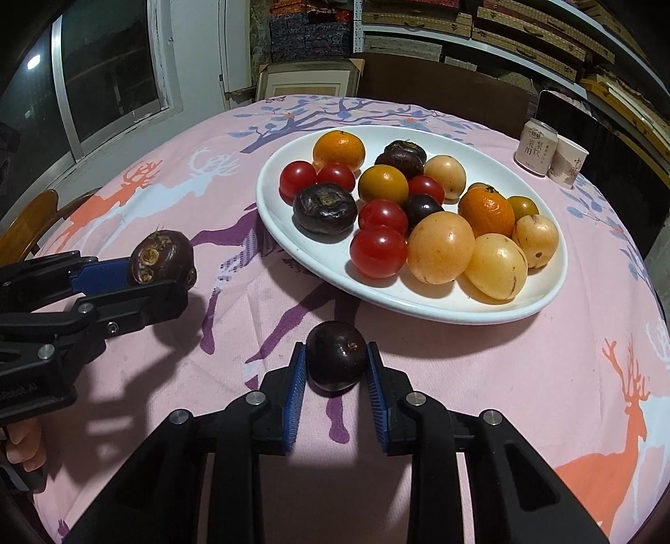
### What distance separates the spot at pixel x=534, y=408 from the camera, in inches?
Looks like 4.0 inches.

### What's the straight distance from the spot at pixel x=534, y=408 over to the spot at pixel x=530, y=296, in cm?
Approximately 6.8 centimeters.

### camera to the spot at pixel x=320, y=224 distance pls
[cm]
It's roughly 15.7 centimeters from the lens.

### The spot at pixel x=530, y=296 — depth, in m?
Maybe 0.124 meters.

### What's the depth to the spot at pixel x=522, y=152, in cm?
About 30.3 centimeters.

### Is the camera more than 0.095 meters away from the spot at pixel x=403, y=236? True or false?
True

